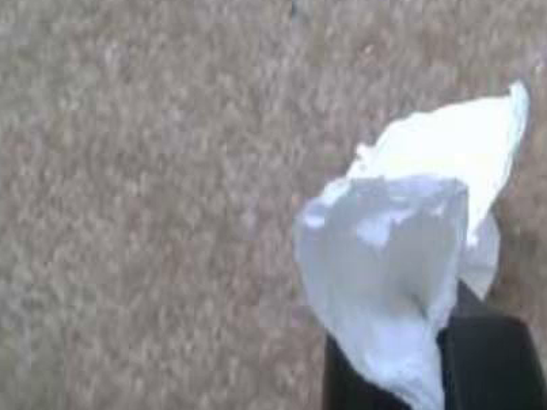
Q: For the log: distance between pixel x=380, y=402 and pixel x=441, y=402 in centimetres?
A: Roughly 1 centimeter.
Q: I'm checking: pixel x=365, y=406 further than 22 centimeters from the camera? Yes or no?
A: No.
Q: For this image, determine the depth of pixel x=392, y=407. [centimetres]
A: Roughly 10 centimeters.
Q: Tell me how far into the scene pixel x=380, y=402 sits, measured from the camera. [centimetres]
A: Roughly 11 centimeters.
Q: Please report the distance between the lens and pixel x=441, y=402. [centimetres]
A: Roughly 10 centimeters.
